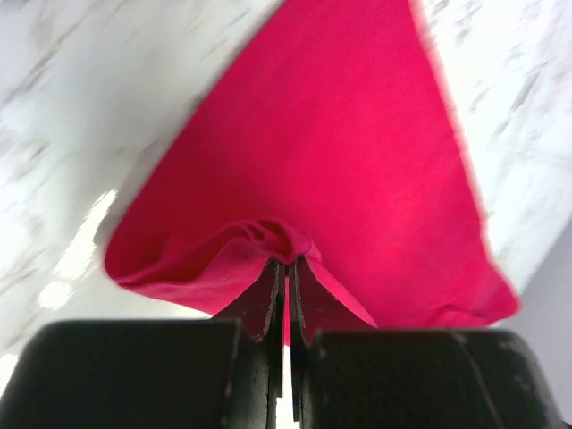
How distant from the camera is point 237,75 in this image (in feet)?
0.571

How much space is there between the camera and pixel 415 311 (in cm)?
40.0

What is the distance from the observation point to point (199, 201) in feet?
0.627

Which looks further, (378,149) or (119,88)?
(378,149)

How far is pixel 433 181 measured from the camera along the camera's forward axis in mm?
327

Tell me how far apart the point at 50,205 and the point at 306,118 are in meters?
0.141

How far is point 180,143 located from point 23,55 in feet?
0.219

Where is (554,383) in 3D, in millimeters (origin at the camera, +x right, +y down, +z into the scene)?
(532, 339, 700)

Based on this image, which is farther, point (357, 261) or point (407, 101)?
point (357, 261)

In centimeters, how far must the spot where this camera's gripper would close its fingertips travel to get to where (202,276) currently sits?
6.4

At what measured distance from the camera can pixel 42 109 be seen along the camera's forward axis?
13.4cm

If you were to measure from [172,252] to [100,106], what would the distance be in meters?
0.082

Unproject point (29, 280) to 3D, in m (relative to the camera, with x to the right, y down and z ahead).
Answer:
(-0.117, 0.029, 0.155)

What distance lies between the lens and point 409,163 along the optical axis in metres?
0.294

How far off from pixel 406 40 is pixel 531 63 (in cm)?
20.7

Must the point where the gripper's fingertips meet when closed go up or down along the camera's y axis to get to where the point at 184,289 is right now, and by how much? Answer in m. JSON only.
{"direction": "down", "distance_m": 0.022}

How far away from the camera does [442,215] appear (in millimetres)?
362

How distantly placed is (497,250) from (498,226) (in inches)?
2.42

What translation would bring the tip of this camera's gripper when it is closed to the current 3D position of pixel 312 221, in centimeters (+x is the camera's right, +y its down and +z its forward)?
(1.7, -1.5, 10.3)

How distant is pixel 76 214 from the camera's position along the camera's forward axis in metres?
0.156

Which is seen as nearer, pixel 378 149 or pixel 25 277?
pixel 25 277

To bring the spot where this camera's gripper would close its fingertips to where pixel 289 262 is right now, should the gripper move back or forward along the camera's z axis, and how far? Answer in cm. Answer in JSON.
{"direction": "back", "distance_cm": 2.0}

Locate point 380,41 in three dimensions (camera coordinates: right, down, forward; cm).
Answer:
(5.6, -11.0, 22.0)

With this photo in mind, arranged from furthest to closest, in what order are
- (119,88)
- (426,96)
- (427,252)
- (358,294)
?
(427,252)
(358,294)
(426,96)
(119,88)

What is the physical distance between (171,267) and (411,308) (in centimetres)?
29.6

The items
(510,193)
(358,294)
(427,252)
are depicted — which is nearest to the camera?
(358,294)

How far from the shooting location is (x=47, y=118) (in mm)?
135
